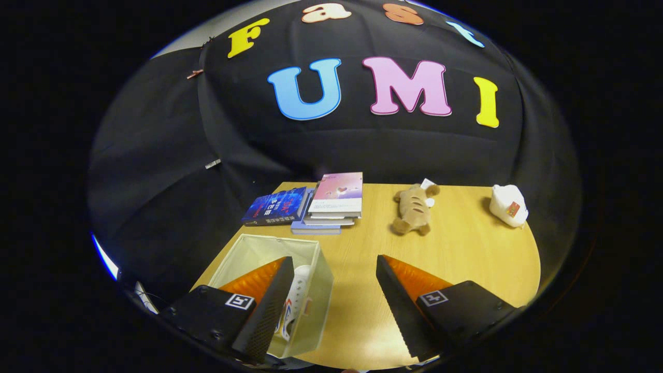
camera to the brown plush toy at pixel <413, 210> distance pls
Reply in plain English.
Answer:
Along the camera's viewing axis, the brown plush toy at pixel <413, 210> is 46.7 centimetres out.
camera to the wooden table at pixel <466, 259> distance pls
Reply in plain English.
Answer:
Along the camera's viewing axis, the wooden table at pixel <466, 259> is 32.7 centimetres out.
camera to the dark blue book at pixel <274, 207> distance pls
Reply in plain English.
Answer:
Along the camera's viewing axis, the dark blue book at pixel <274, 207> is 58.4 centimetres out.
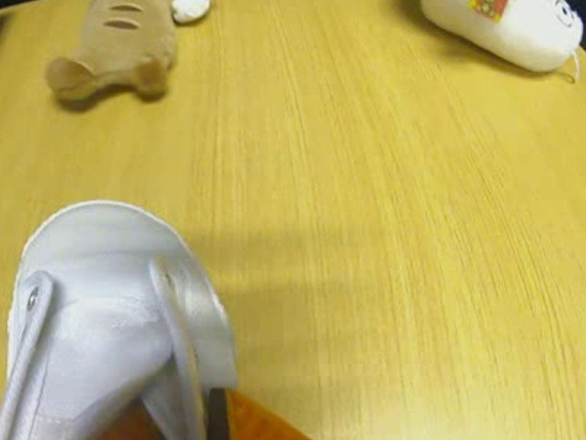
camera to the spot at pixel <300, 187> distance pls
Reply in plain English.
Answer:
Along the camera's viewing axis, the spot at pixel <300, 187> is 34.7 centimetres out.
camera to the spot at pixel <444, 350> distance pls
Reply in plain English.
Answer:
Along the camera's viewing axis, the spot at pixel <444, 350> is 27.2 centimetres out.
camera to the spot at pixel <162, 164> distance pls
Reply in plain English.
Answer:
Along the camera's viewing axis, the spot at pixel <162, 164> is 36.6 centimetres out.
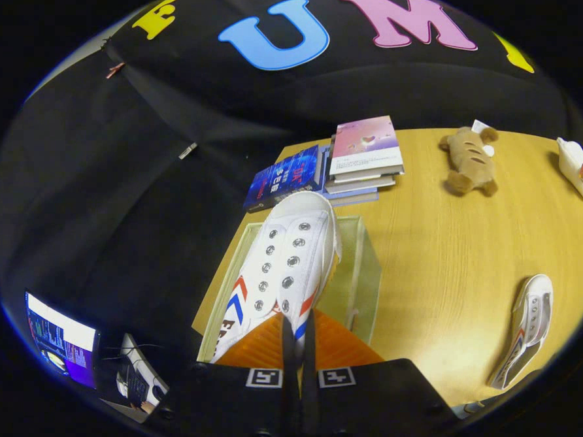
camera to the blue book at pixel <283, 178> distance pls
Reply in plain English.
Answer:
Along the camera's viewing axis, the blue book at pixel <283, 178> is 56.7 centimetres out.
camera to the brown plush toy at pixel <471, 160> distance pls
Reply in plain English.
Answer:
Along the camera's viewing axis, the brown plush toy at pixel <471, 160> is 30.6 centimetres out.
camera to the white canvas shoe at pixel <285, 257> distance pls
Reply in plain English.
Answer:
Along the camera's viewing axis, the white canvas shoe at pixel <285, 257> is 15.5 centimetres out.
